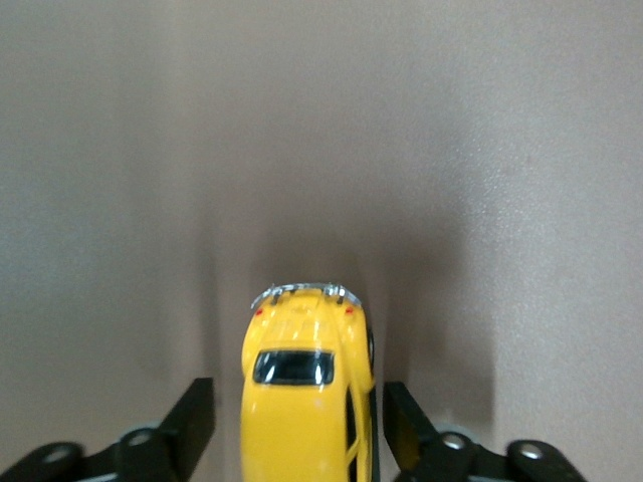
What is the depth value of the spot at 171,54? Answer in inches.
6.1 in
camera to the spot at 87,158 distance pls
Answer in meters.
0.165 m
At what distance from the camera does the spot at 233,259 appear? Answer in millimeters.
154 mm
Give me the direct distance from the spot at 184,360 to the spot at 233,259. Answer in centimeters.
4.9 cm
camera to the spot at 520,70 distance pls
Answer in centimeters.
12.9 cm
